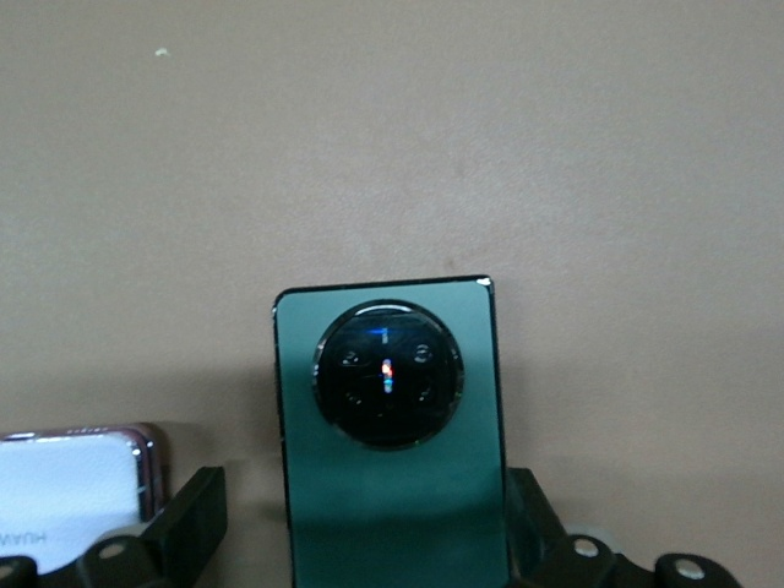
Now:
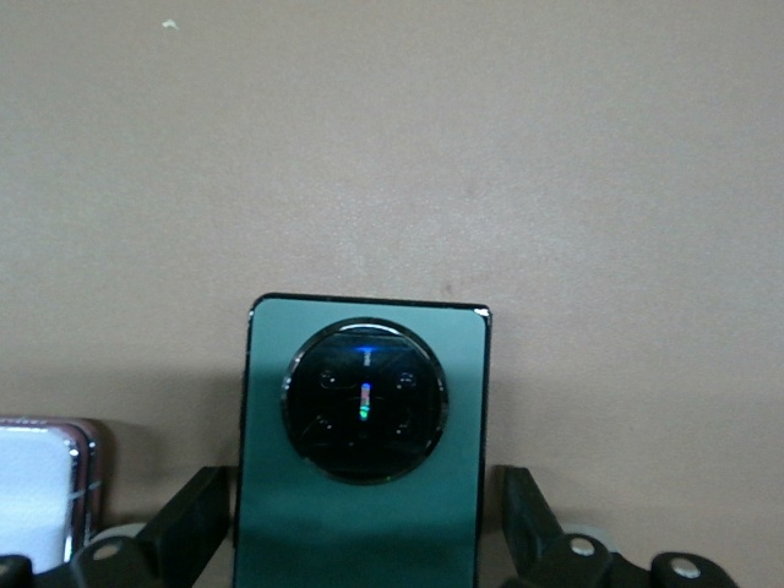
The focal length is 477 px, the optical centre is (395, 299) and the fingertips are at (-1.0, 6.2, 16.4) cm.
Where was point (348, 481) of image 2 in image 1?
[382, 449]
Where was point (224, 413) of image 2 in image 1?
[262, 403]
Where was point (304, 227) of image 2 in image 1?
[311, 224]
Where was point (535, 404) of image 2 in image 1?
[544, 360]
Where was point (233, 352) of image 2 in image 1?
[262, 346]
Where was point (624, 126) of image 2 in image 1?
[597, 91]
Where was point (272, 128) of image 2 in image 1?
[270, 136]
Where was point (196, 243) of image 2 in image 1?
[214, 252]
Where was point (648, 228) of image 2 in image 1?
[630, 184]
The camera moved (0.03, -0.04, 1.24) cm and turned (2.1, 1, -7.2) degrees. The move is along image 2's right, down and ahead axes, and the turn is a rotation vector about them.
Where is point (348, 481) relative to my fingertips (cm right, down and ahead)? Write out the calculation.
Match in image 1: (382, 449)
Lens distortion: small
With the camera's turn undone = (382, 449) rotated by (-2.1, -1, 7.2) degrees = (353, 465)
Shift in y = 465 - 481 = -16 px
Pixels from centre = 465 - 299 = 166 px
Depth = (focal length * move down - pixels from centre * move ahead) / shift = (477 * (-0.04) - 166 * 1.24) / (-16) = (-19.08 - 205.84) / (-16) = -224.92 / (-16) = 14.1 cm
Right of the camera = (x - centre x) * depth / focal length = (348 - 395) * 14.1 / 477 = -1.4 cm
Down from the camera = (y - centre y) * depth / focal length = (481 - 299) * 14.1 / 477 = 5.4 cm
Offset = (right, down, depth) - fingertips = (-1.4, 5.4, 14.1) - (-1.0, 6.2, 16.4) = (-0.4, -0.8, -2.3) cm
Between the fingers? yes
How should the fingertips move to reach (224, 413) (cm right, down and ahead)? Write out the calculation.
Match in image 1: (262, 403)
Lens distortion: small
With the camera's turn undone = (262, 403) rotated by (-2.1, -1, 7.2) degrees = (239, 404)
Shift in x = 239 - 224 = 15 px
Pixels from centre = 239 - 395 = -156 px
Depth = (focal length * move right - pixels from centre * move ahead) / shift = (477 * 0.03 - (-156) * 1.24) / 15 = (14.31 - (-193.44)) / 15 = 207.75 / 15 = 13.8 cm
Right of the camera = (x - centre x) * depth / focal length = (224 - 395) * 13.8 / 477 = -4.9 cm
Down from the camera = (y - centre y) * depth / focal length = (413 - 299) * 13.8 / 477 = 3.3 cm
Offset = (right, down, depth) - fingertips = (-4.9, 3.3, 13.8) - (-1.0, 6.2, 16.4) = (-3.9, -2.9, -2.6) cm
Between the fingers? no
